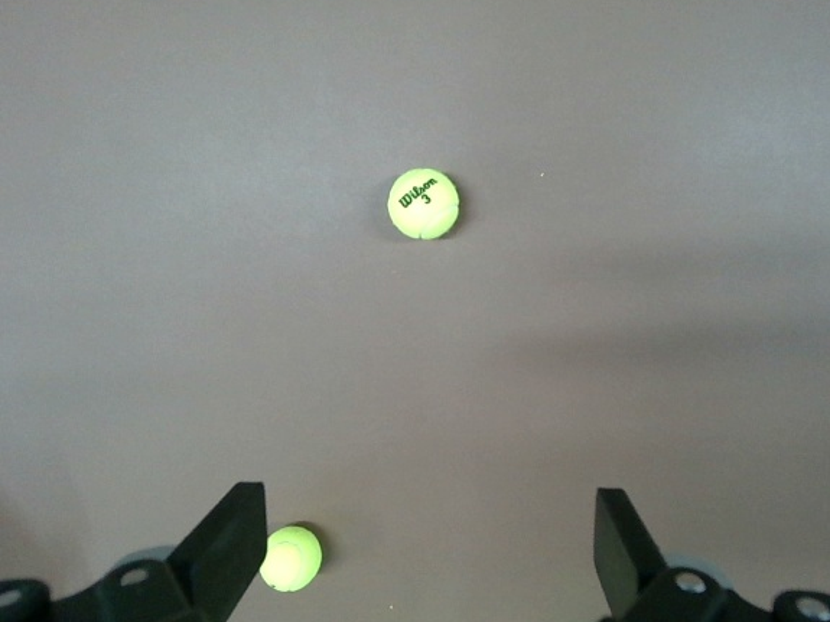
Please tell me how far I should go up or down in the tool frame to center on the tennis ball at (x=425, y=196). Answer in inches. up 5
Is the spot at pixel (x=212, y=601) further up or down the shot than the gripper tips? down
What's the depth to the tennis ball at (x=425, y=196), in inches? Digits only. 20
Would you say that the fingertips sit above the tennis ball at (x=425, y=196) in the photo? no
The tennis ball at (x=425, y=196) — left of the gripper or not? yes
